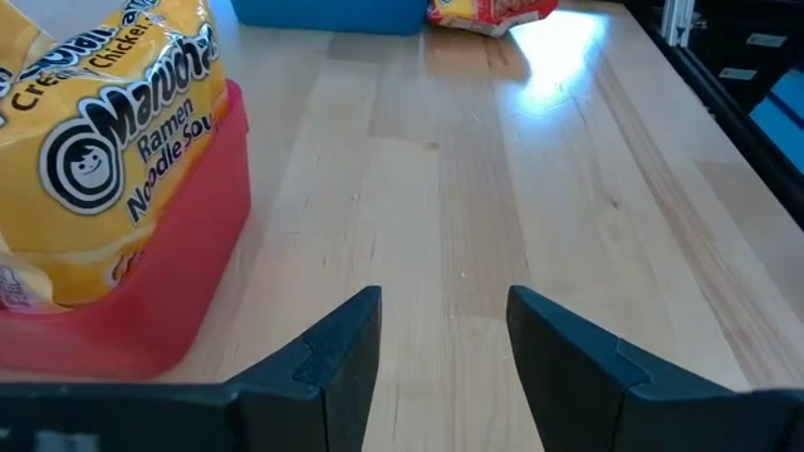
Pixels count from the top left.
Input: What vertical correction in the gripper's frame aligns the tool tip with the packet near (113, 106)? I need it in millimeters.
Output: 50 millimeters up
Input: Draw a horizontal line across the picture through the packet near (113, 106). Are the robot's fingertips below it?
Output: yes
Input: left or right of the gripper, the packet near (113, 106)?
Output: left
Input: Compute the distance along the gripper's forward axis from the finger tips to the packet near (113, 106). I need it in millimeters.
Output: 22 millimeters
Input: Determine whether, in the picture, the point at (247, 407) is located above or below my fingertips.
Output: below
